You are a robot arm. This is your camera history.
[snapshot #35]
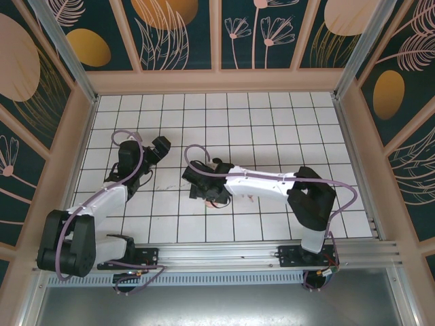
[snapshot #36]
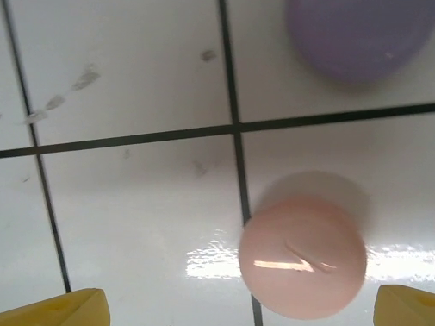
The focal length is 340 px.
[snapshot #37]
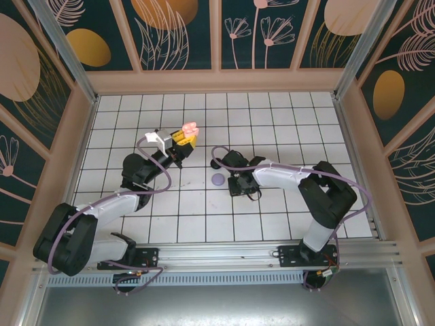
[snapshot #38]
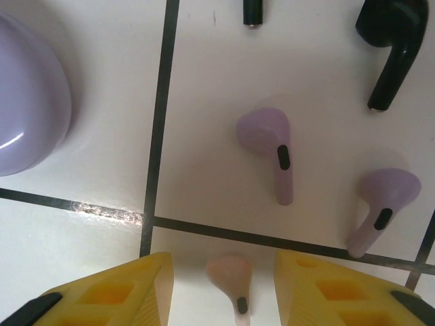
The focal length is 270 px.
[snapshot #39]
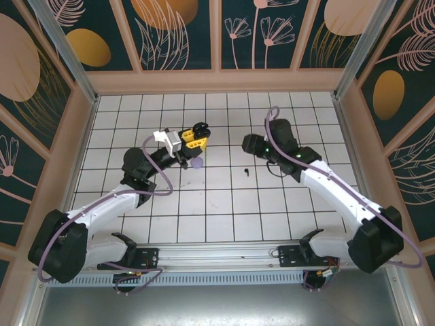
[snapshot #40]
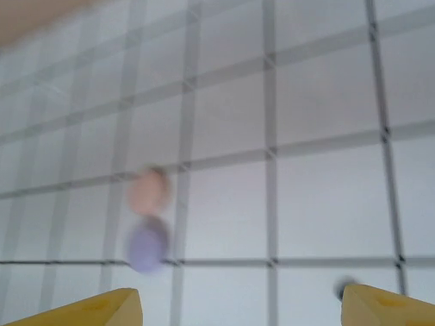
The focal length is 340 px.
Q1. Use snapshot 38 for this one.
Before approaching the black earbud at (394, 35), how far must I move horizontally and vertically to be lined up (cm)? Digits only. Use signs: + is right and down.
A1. [5, -7]

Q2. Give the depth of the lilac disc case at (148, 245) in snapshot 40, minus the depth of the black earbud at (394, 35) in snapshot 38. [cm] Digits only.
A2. 27

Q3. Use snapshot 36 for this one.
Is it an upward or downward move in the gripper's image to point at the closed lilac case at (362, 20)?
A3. up

